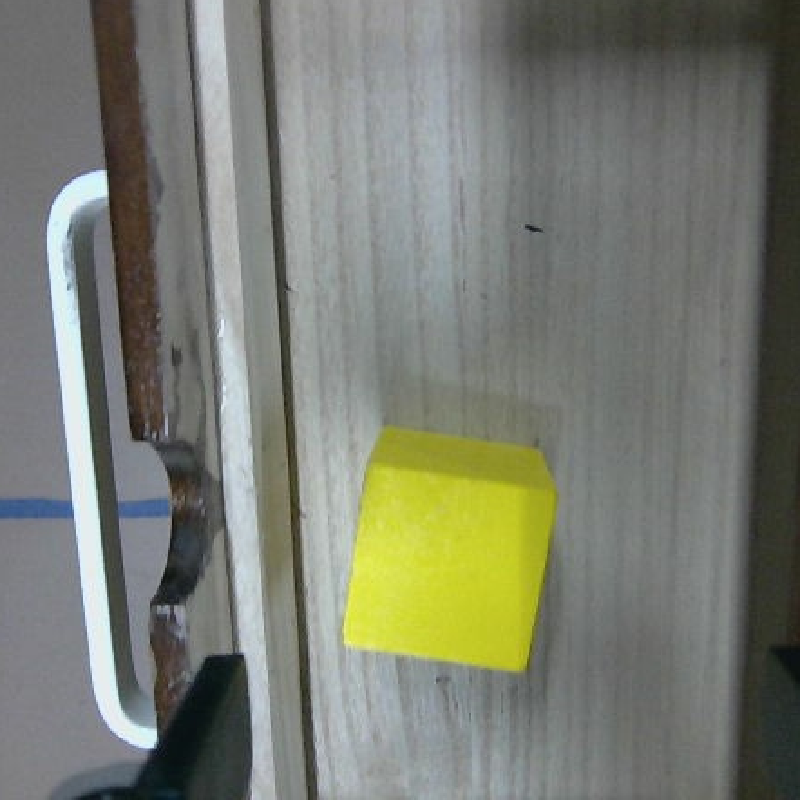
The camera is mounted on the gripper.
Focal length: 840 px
Using the gripper's own axes, the move from the fingertips to the block is 7 millimetres to the left, 12 millimetres up and 51 millimetres forward.
